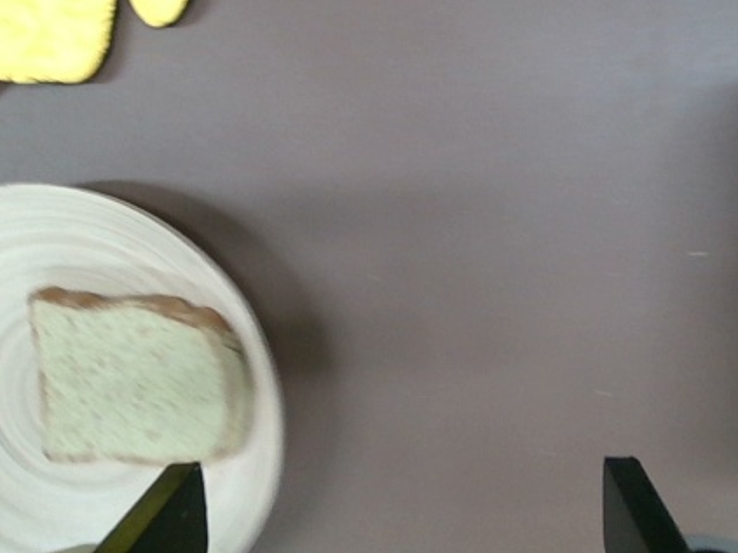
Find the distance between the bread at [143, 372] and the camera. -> The bread at [143, 372] sits about 42.0 centimeters away.
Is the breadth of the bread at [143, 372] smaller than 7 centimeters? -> nope
